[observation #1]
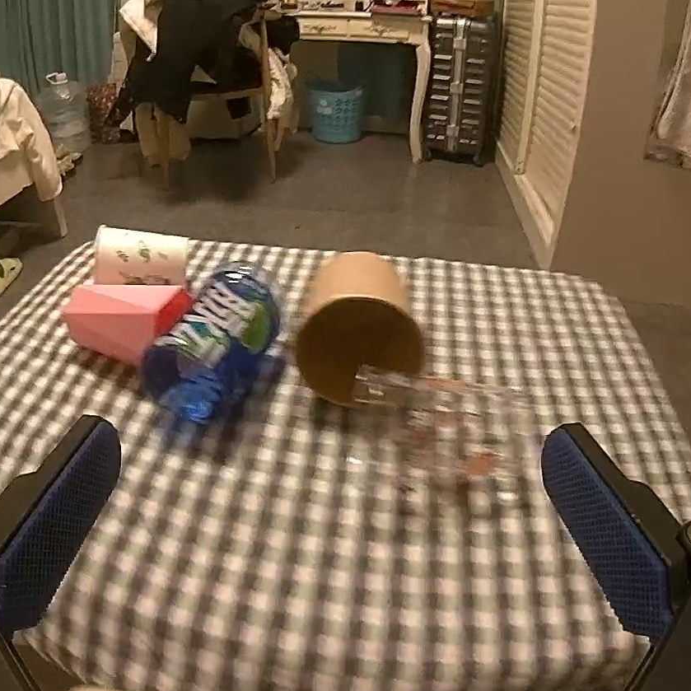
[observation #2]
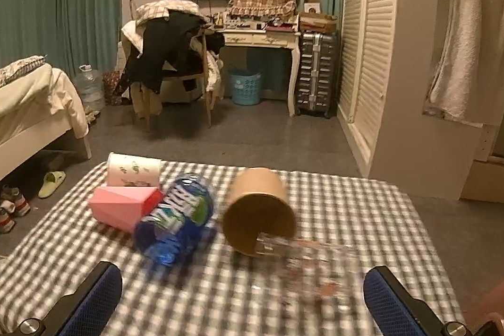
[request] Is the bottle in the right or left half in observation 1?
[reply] left
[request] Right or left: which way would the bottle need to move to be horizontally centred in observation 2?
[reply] right
